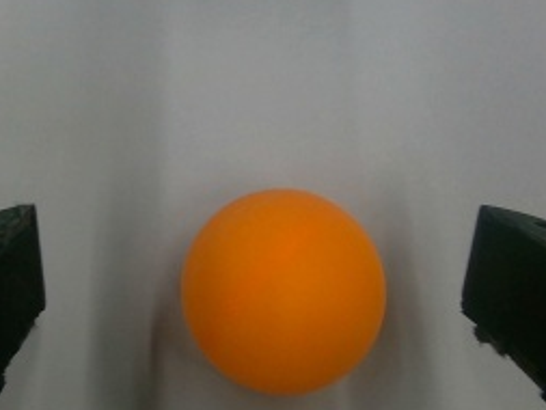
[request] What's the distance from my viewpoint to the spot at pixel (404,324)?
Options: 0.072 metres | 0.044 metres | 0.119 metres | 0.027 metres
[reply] 0.119 metres
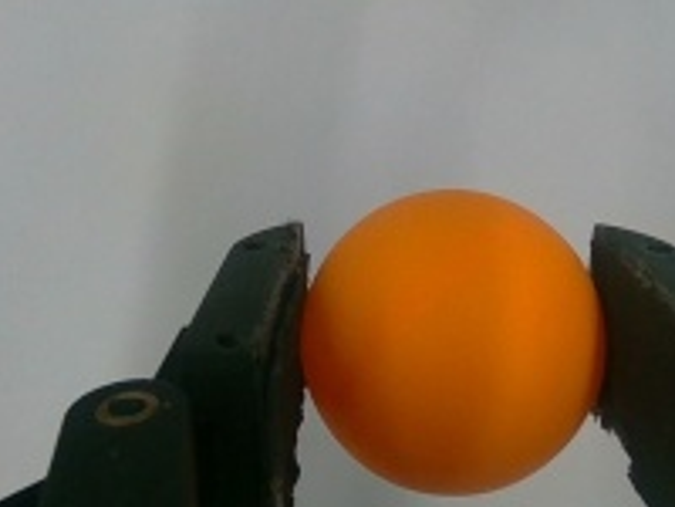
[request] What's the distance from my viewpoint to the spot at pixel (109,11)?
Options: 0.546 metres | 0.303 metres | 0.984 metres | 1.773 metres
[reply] 0.303 metres
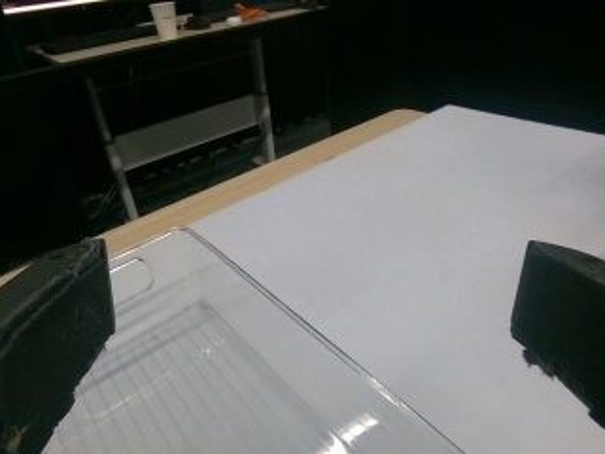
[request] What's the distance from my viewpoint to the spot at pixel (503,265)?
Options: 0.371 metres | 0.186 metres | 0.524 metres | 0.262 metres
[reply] 0.371 metres
